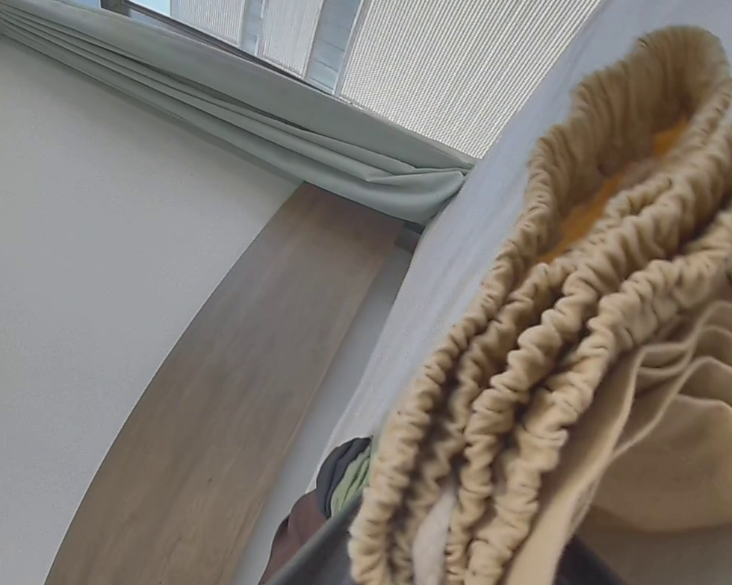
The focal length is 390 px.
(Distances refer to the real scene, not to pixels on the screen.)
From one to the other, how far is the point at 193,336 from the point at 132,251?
0.37 meters

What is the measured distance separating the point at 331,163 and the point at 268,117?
0.25 meters

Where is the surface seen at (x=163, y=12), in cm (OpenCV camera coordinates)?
(-82.1, -104.4, 122.7)

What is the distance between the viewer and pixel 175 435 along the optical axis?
895mm

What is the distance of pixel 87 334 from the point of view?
987mm

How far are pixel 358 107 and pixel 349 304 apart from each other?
58.6cm

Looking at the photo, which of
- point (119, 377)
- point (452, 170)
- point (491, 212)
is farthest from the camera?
point (452, 170)

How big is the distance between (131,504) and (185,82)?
1.26 metres

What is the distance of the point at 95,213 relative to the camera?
1.17 metres

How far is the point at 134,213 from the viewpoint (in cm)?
119.9

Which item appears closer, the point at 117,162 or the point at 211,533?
the point at 211,533

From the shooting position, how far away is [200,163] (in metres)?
1.36

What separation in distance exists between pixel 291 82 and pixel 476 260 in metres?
0.91

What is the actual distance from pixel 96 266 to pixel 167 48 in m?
0.73

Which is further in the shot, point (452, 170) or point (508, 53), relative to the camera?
point (452, 170)

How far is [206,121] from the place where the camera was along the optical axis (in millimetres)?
1252

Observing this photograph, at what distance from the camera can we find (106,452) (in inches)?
33.51

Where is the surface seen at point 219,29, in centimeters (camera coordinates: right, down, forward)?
(-55.6, -91.7, 120.2)

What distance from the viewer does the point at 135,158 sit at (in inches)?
51.29

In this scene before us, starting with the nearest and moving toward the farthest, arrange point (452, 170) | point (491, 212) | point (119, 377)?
1. point (491, 212)
2. point (119, 377)
3. point (452, 170)

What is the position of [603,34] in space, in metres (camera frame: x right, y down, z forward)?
(0.343, -0.396, 0.442)

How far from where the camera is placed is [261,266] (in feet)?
3.83
